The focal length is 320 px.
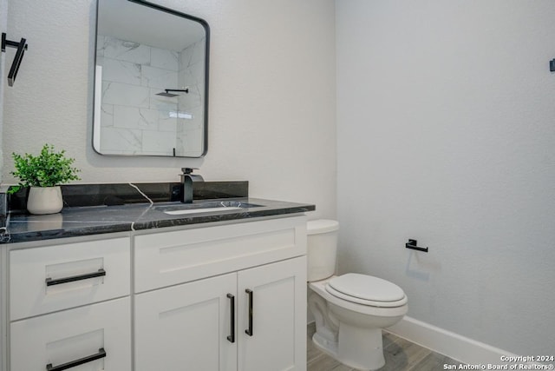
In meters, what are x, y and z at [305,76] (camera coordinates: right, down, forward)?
(0.20, -0.78, 2.26)

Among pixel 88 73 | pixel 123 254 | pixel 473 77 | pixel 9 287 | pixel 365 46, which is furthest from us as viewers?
pixel 365 46

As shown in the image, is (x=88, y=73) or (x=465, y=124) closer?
(x=88, y=73)

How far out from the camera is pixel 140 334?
1.02m

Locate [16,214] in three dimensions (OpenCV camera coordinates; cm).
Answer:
(-98, 11, 118)

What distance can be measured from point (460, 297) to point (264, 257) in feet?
4.11

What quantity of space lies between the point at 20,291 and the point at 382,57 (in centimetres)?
227

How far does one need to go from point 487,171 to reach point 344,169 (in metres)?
0.96

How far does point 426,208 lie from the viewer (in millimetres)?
1967

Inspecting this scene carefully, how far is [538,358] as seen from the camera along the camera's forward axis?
61.3 inches

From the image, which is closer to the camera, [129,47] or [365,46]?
[129,47]

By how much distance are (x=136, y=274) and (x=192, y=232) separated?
23 centimetres

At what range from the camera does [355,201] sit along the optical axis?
2369 millimetres

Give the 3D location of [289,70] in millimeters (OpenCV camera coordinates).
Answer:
(80, -786, 2166)

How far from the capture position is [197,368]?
1.15 m

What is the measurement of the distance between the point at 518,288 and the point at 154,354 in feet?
5.70

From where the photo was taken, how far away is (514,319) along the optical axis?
163 centimetres

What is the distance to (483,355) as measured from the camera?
1712 mm

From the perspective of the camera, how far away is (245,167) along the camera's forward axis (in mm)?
1944

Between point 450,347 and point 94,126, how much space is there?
225cm

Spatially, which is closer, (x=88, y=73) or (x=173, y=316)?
(x=173, y=316)

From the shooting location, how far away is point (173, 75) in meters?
1.68

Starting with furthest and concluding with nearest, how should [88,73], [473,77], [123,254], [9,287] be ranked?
[473,77] > [88,73] > [123,254] > [9,287]
